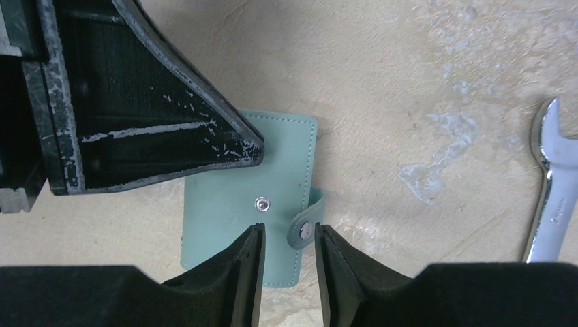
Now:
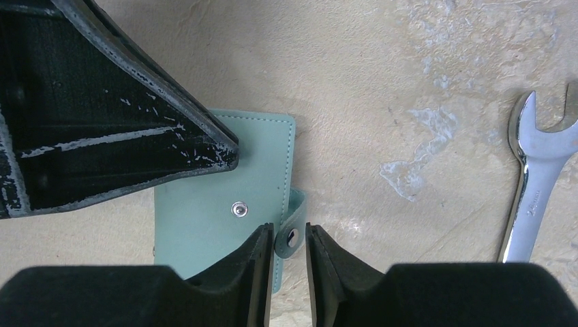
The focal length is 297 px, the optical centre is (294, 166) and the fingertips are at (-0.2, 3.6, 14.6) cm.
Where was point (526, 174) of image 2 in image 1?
[549, 180]
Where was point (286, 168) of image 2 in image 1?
[307, 166]
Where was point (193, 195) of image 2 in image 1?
[220, 188]
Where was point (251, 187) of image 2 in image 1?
[274, 183]
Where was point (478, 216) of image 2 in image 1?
[498, 222]
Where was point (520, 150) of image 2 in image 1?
[543, 157]
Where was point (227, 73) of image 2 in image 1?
[255, 77]
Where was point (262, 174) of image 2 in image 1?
[285, 171]
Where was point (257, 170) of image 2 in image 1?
[280, 167]
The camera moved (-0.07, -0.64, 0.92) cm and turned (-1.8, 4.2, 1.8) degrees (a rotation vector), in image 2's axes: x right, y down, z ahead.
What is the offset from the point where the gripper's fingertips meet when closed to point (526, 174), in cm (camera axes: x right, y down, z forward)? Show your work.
Match in image 1: (549, 180)
Lens distortion: small
Without the rotation = (549, 180) rotated by (1.8, -4.2, -1.8) degrees = (513, 163)
Parallax in x = 513 - 526 = -13 px
Pixels from centre = 513 - 294 = 219 px
Depth = (focal length · move right - pixels from centre · move ahead) / parallax = (297 · (-0.07) - 219 · 0.92) / (-13) = (-20.79 - 201.48) / (-13) = -222.27 / (-13) = 17.1 cm
Right of the camera ≈ 13.6 cm
Down from the camera ≈ 0.4 cm
Offset = (right, down, depth) - fingertips = (13.6, 0.4, 17.1) - (-0.2, 3.6, 14.6) = (13.8, -3.2, 2.5) cm
Is that point where the fingertips would close? no
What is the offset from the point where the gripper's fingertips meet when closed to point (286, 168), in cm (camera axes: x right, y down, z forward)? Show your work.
Match in image 1: (307, 166)
Lens distortion: small
Without the rotation = (307, 166) rotated by (1.8, -4.2, -1.8) degrees = (285, 157)
Parallax in y = 157 - 168 = -11 px
Pixels from centre = 157 - 166 = -9 px
Depth = (focal length · move down - pixels from centre · move ahead) / parallax = (297 · (-0.64) - (-9) · 0.92) / (-11) = (-190.08 - (-8.28)) / (-11) = -181.8 / (-11) = 16.5 cm
Right of the camera = (x - centre x) · depth / focal length = (286 - 294) · 16.5 / 297 = -0.4 cm
Down from the camera = (y - centre y) · depth / focal length = (168 - 166) · 16.5 / 297 = 0.1 cm
Offset = (right, down, depth) - fingertips = (-0.4, 0.1, 16.5) - (-0.2, 3.6, 14.6) = (-0.2, -3.5, 1.9) cm
Is that point where the fingertips would close? no
